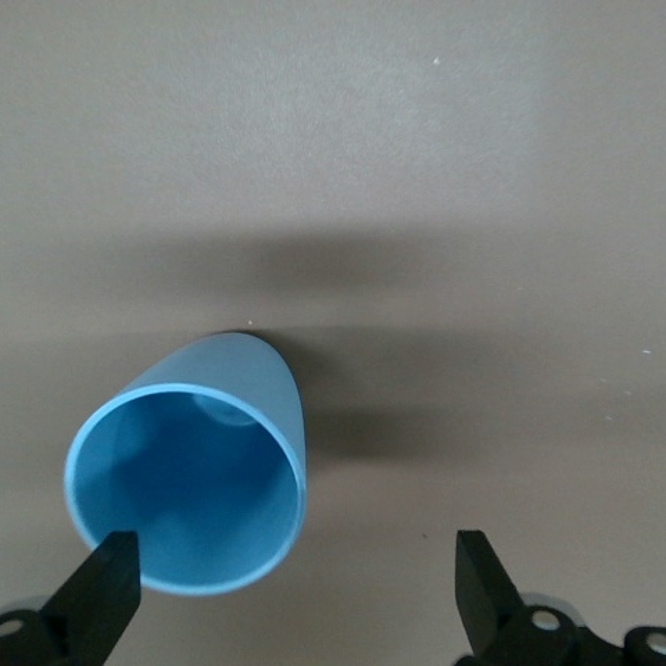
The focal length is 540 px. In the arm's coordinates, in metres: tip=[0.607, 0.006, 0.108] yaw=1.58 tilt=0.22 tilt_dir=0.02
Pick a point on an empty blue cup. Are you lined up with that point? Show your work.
Empty blue cup: at (188, 486)
Going straight down, the gripper lands at: (302, 508)
Offset right in the picture ≈ -0.054 m
Offset up in the picture ≈ -0.023 m (measured parallel to the ground, though from here the point appears above the landing spot)
Picture right, in the arm's axes = (cos(yaw), sin(yaw)) = (cos(1.58), sin(1.58)) = (-0.009, 1.000)
Picture up, in the arm's axes = (-sin(yaw), cos(yaw)) = (-1.000, -0.009)
Move = offset right × picture right + offset up × picture up = -0.054 × (-0.009, 1.000) + (-0.023) × (-1.000, -0.009) = (0.023, -0.054) m
Target = tip + move = (0.607, 0.006) + (0.023, -0.054) = (0.630, -0.048) m
Distance to move = √(0.023² + (-0.054)²) = 0.059 m
Lined up (within 0.02 m)? 0.059 ≥ 0.02, so no
